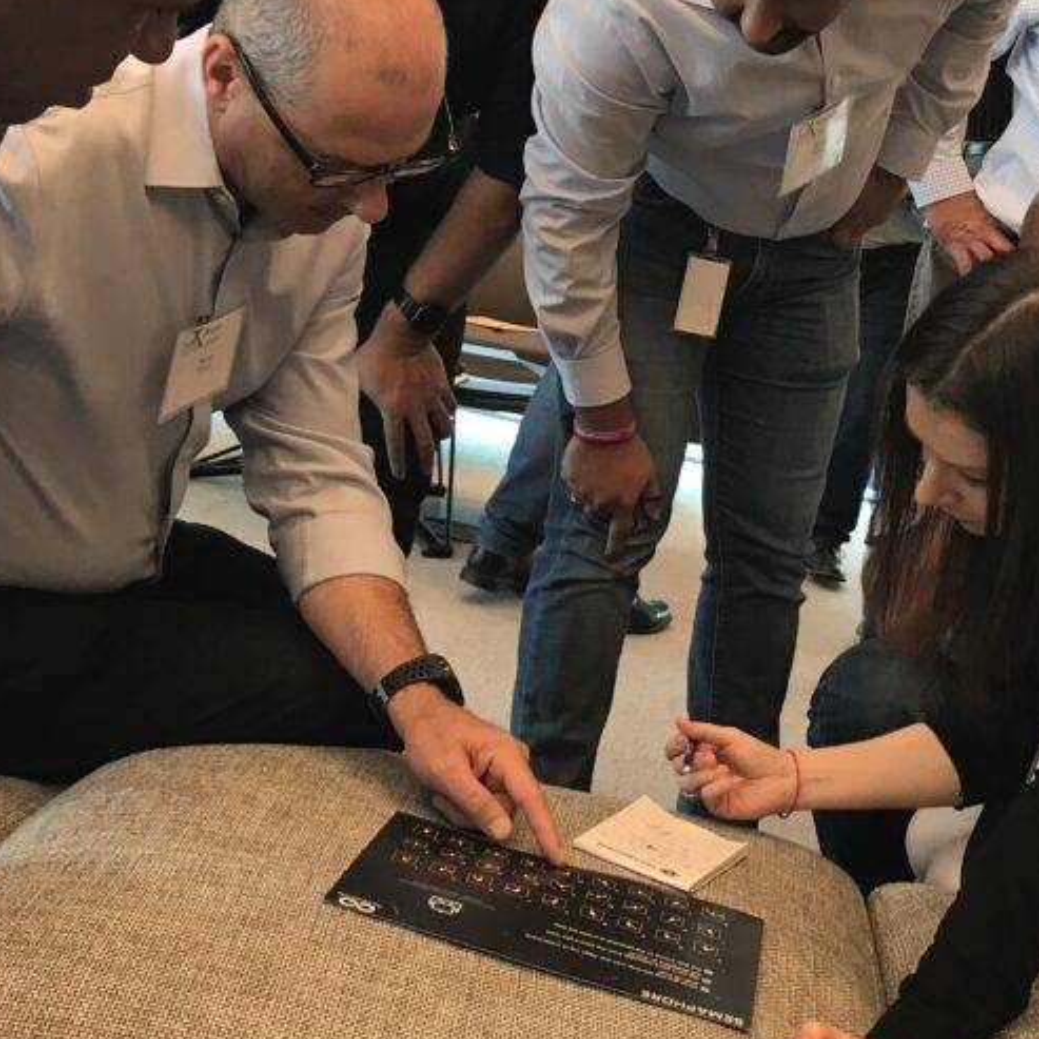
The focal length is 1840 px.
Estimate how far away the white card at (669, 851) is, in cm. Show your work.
Edge pixels: (572, 841), (746, 852)
Physical size ≈ 16.0 cm
Apparent size = sqrt((746 - 572)^2 + (852 - 841)^2) = 174 px
Distance from the camera = focal length * physical size / apparent size = 1840 * 16.0 / 174 = 169.2 cm
